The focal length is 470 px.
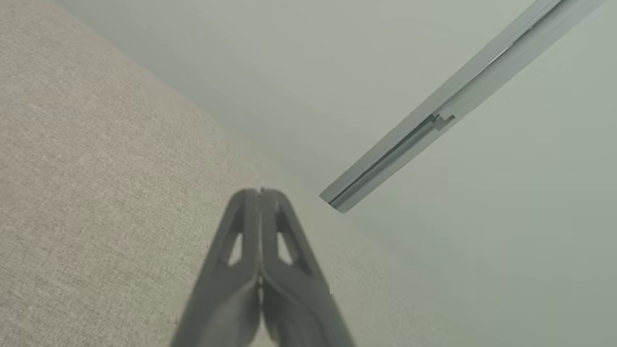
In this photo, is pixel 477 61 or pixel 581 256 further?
pixel 581 256

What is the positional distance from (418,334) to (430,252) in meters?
0.53

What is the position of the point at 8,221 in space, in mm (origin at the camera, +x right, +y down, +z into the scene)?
(-140, 23, 206)

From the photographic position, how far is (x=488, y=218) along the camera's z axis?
2.970 ft

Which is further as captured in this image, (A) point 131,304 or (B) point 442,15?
(B) point 442,15

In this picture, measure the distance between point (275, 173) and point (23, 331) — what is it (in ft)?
1.00

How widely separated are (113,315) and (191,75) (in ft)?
1.80

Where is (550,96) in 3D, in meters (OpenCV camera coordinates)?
(0.392, -0.124, 0.785)

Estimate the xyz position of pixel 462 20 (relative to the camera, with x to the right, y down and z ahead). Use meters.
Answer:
(0.229, -0.227, 0.710)

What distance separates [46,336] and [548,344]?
1165mm

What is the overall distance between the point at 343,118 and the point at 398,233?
27.3 centimetres

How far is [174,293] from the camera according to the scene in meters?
0.25

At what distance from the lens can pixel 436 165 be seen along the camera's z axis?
84.2 cm

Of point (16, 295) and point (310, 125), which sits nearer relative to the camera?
point (16, 295)

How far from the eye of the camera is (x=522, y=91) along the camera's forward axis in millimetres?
779

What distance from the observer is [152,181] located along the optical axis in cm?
30.2

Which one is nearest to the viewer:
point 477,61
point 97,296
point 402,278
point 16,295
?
point 16,295

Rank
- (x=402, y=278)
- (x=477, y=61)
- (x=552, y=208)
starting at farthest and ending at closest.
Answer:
(x=552, y=208) > (x=477, y=61) > (x=402, y=278)

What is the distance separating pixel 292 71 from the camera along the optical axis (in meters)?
0.72

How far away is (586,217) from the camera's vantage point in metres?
0.91

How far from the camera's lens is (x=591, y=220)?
0.92 metres

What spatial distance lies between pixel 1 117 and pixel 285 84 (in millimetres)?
519

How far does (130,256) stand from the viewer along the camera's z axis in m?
0.24
